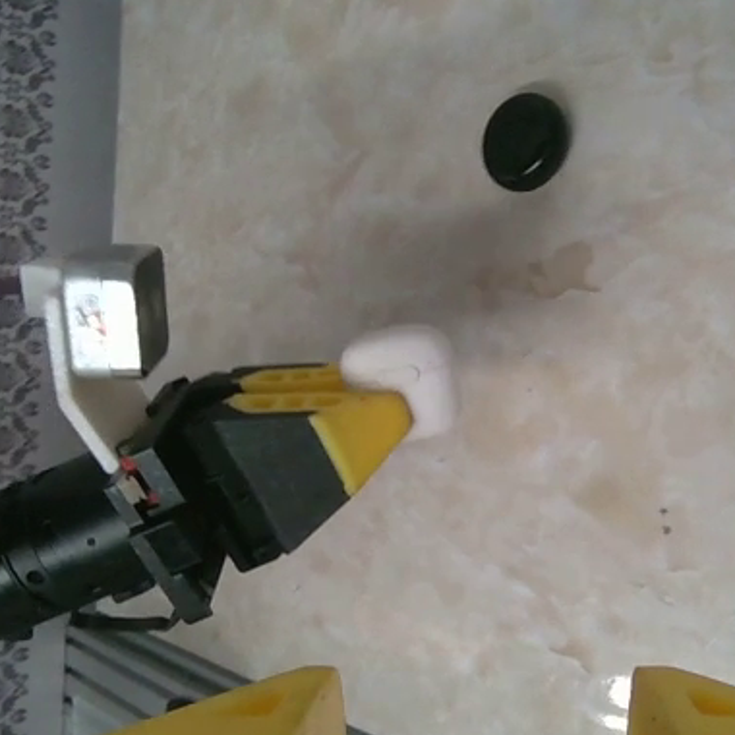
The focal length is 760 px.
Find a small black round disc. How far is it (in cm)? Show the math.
Position in the image: (527, 138)
Endpoints: (491, 176), (560, 108)
Size in the image = √((560 - 491)² + (176 - 108)²) = 97 px
Real size ≈ 4.8 cm
Distance from the camera = focal length · real size / size in the image = 760 · 4.8 / 97 = 37.6 cm
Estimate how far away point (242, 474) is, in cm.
27.4
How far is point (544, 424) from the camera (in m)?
0.39
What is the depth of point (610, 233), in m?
0.37
